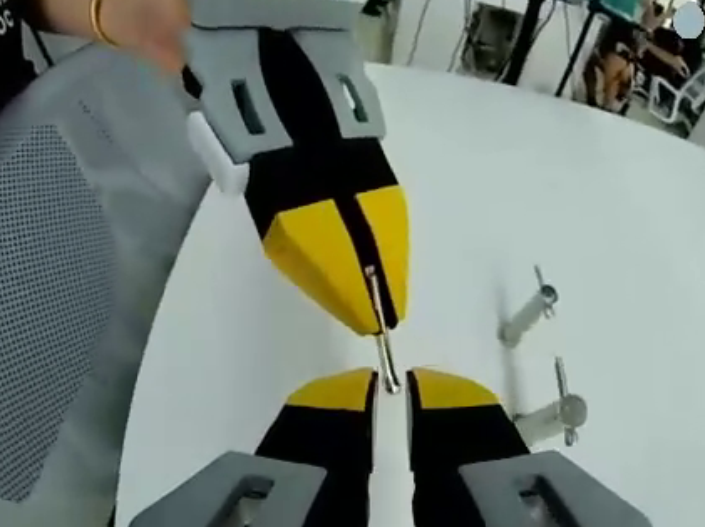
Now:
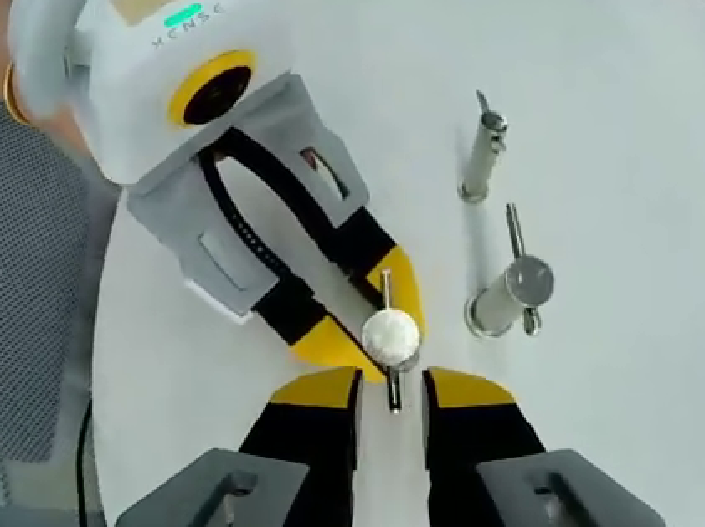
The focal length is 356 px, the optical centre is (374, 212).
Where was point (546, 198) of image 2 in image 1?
[561, 342]
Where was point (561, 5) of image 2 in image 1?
[578, 162]
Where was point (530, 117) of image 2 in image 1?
[551, 273]
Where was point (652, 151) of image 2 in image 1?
[642, 300]
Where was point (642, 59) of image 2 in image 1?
[639, 215]
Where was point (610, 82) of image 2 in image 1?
[613, 240]
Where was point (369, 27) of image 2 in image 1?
[421, 166]
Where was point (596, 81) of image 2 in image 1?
[603, 239]
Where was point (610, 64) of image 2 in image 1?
[614, 222]
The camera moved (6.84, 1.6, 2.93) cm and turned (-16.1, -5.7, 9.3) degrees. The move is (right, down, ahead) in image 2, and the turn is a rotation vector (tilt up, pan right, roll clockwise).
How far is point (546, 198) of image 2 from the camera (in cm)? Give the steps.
In image 1: (561, 342)
Lens distortion: too large to triangulate
Depth ≈ 19.9 cm
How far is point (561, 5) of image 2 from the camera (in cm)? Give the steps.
In image 1: (578, 162)
Lens distortion: too large to triangulate
Depth ≈ 30.1 cm
